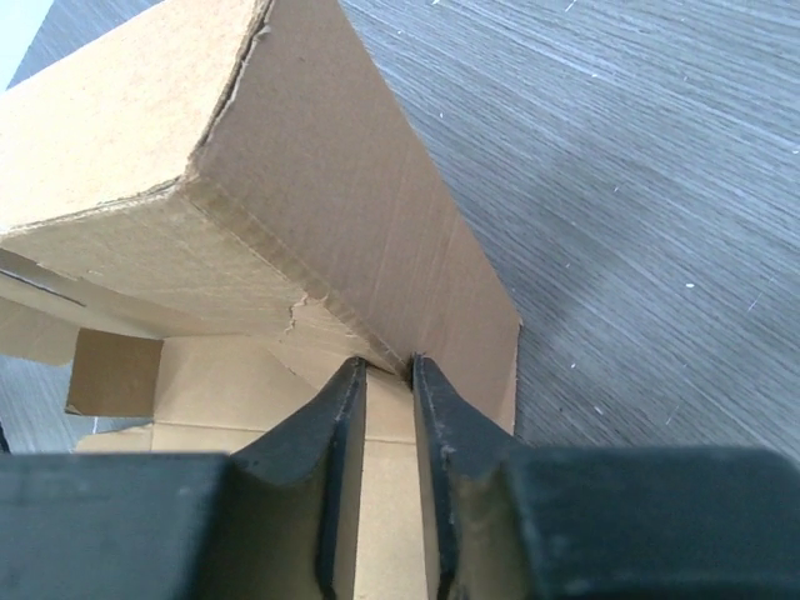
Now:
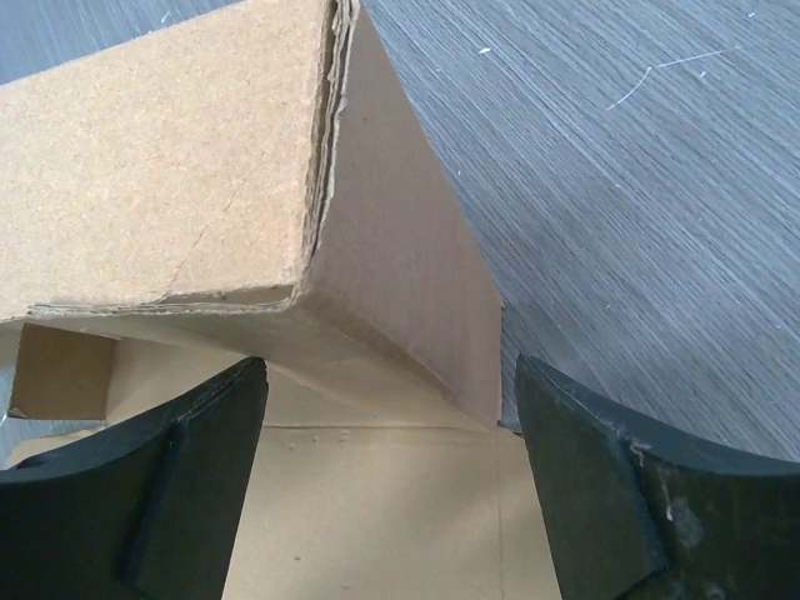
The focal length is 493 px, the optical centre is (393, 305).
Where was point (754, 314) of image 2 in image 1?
[767, 147]
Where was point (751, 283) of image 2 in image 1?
[756, 118]
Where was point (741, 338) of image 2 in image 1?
[761, 174]
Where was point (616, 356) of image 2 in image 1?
[638, 232]
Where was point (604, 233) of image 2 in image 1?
[594, 122]
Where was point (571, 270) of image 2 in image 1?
[572, 167]
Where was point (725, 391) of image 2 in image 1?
[759, 231]
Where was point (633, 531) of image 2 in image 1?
on the gripper
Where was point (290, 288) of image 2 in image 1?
moved
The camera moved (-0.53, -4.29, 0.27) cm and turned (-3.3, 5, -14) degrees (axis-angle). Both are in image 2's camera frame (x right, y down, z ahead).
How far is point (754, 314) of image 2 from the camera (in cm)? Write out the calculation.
Same point in image 1: (767, 147)
Lens distortion: small
Without the rotation = (767, 147) rotated by (3.3, -5, 14) degrees = (737, 213)
Shift in y = 213 − 314 = -101 px
Pixels from centre = 213 − 305 = -92 px
Depth = (focal length × move down − pixels from centre × move ahead) ÷ shift = (493 × (-4.29) − (-92) × 0.27) ÷ (-101) = (-2114.97 − (-24.84)) ÷ (-101) = -2090.13 ÷ (-101) = 20.7 cm
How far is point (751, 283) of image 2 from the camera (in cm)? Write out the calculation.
Same point in image 1: (756, 118)
Lens distortion: small
Without the rotation = (756, 118) rotated by (3.3, -5, 14) degrees = (735, 183)
Shift in y = 183 − 283 = -100 px
Pixels from centre = 183 − 305 = -122 px
Depth = (focal length × move down − pixels from centre × move ahead) ÷ shift = (493 × (-4.29) − (-122) × 0.27) ÷ (-100) = (-2114.97 − (-32.94)) ÷ (-100) = -2082.03 ÷ (-100) = 20.8 cm
